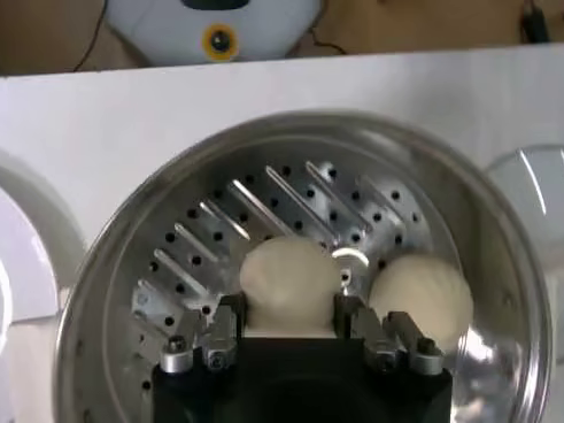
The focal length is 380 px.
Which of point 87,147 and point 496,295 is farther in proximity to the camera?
point 87,147

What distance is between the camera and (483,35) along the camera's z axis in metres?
1.211

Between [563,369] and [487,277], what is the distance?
0.359m

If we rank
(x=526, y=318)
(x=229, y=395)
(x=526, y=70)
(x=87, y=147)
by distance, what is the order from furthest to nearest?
(x=526, y=70) → (x=87, y=147) → (x=526, y=318) → (x=229, y=395)

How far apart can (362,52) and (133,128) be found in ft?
3.099

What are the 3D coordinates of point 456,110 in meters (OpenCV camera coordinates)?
(0.209, -0.120, 0.456)

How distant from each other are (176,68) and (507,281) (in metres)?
0.356

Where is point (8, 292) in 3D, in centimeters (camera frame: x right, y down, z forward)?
(-27.4, 8.1, 36.5)

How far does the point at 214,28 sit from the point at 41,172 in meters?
0.643

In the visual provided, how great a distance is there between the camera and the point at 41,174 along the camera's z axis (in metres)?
0.371

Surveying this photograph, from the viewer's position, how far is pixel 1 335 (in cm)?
36.7

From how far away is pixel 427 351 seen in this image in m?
0.147

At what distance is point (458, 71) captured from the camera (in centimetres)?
45.3

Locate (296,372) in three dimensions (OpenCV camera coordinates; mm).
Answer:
(6, 61, 141)

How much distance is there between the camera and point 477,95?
18.07 inches

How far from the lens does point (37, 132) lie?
0.368 m

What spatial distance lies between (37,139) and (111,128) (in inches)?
2.88

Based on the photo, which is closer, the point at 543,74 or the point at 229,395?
the point at 229,395

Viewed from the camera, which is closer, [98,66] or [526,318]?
[526,318]

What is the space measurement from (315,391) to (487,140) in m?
0.438

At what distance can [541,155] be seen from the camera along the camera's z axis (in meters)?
0.480

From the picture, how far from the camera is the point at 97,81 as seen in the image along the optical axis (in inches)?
14.79

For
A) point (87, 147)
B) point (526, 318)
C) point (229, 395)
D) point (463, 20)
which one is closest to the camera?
point (229, 395)
